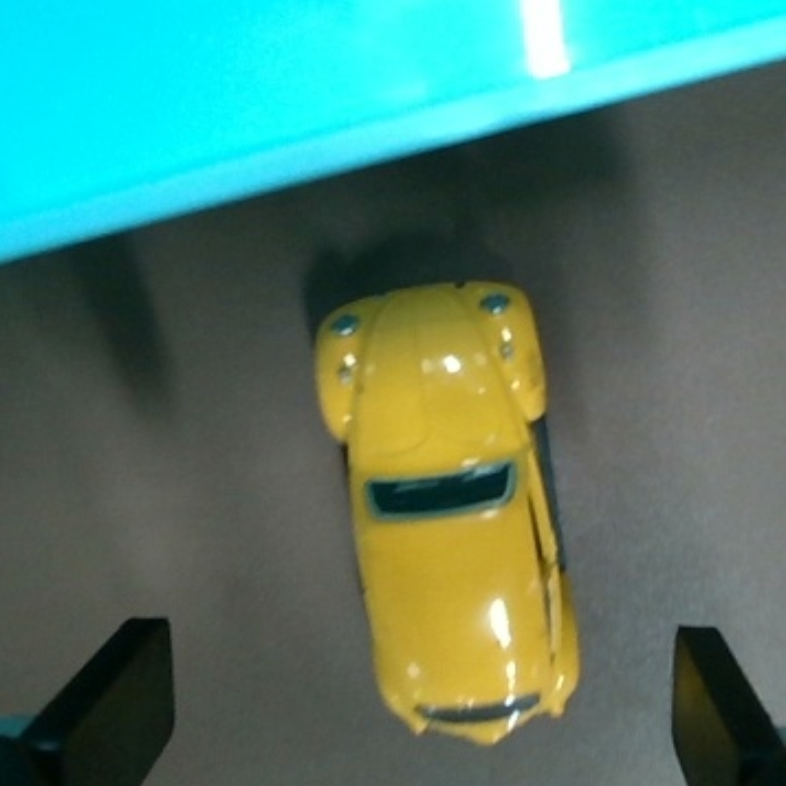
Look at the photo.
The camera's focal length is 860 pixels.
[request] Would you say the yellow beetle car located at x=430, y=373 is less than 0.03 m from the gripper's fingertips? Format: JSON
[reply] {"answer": false}
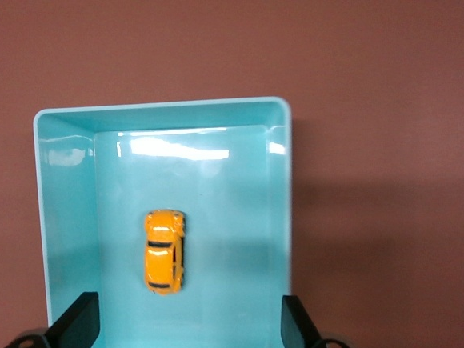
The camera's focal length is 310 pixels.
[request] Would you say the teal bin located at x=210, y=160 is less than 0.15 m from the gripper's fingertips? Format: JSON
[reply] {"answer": false}
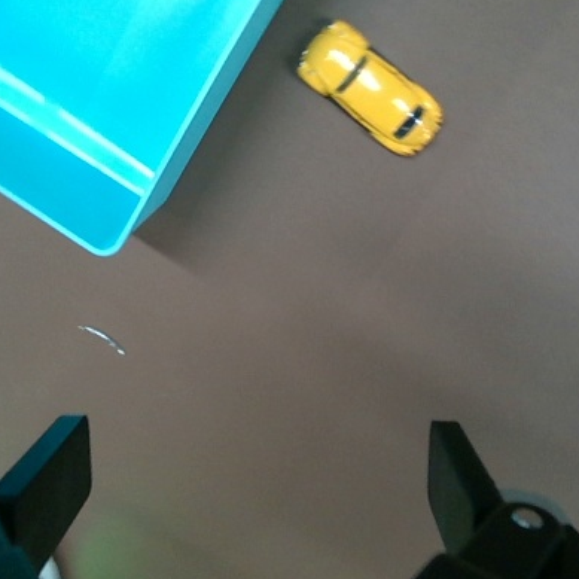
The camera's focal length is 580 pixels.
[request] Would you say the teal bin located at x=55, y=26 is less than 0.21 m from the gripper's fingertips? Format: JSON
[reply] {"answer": false}
